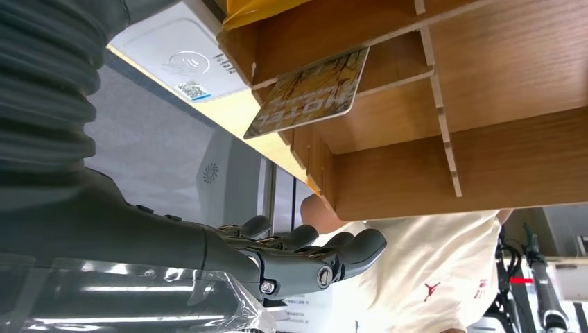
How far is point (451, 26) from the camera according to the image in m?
0.170

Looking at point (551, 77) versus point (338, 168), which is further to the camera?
point (338, 168)

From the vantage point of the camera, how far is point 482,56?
0.587ft

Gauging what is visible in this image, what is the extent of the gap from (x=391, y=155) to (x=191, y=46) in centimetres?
17.7

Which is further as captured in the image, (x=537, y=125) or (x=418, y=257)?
(x=418, y=257)

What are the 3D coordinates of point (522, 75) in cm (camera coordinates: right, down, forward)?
(14.3, -5.9, 18.4)

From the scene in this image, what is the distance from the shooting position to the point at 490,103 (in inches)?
7.97

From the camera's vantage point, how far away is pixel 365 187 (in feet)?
0.812

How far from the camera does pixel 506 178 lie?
0.199m

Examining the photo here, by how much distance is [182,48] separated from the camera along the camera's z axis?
0.733 feet

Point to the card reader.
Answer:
(177, 59)

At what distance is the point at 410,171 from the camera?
0.233 metres

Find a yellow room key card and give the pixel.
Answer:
(313, 94)

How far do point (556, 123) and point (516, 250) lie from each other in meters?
1.814

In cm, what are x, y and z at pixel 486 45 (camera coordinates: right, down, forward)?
(11.4, -7.3, 17.4)

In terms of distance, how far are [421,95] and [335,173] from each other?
9.5 centimetres

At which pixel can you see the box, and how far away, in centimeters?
(499, 77), 18.7 centimeters

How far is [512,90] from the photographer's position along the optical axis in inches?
7.58

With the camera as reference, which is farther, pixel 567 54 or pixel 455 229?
pixel 455 229

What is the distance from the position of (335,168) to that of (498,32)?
0.149 meters
